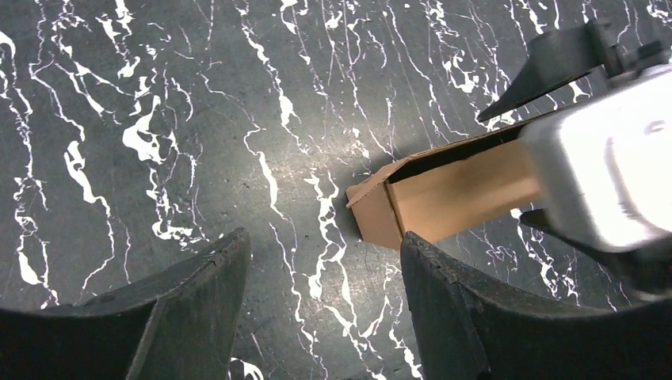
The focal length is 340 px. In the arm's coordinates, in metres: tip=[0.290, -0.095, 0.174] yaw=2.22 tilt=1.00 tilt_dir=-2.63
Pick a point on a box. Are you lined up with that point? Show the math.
Box: at (433, 194)
Where the gripper would land, going straight down: (288, 232)
Gap right in the picture: about 0.086 m
Gap up in the picture: about 0.026 m
Picture right, in the arm's axes = (cos(yaw), sin(yaw)) = (cos(2.22), sin(2.22)) = (-0.605, 0.797)
Picture up, in the arm's axes = (-sin(yaw), cos(yaw)) = (-0.797, -0.605)
Move = gap right * picture right + gap up * picture up = 0.086 * (-0.605, 0.797) + 0.026 * (-0.797, -0.605) = (-0.073, 0.053) m
Target = tip + move = (0.290, -0.095) + (-0.073, 0.053) = (0.217, -0.042) m
Distance to move = sqrt((-0.073)^2 + 0.053^2) = 0.090 m
Lined up (within 0.02 m)? 0.090 >= 0.02, so no
